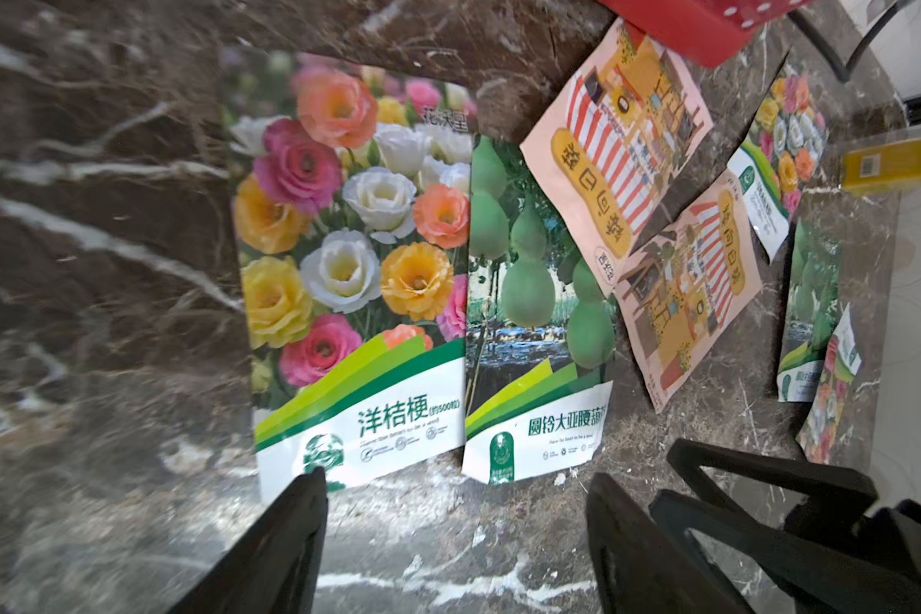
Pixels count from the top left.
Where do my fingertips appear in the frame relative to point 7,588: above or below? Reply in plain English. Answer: The fingertips appear above point 7,588 in the frame.
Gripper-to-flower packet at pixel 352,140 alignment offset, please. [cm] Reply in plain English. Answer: Lining the jaws up with the flower packet at pixel 352,140 requires a translation of 4.4 centimetres left and 6.9 centimetres up.
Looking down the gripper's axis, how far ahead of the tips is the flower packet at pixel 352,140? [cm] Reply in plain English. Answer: Measured along the approach axis, the fingertips are short of the flower packet at pixel 352,140 by 11.1 centimetres.
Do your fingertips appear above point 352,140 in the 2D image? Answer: No.
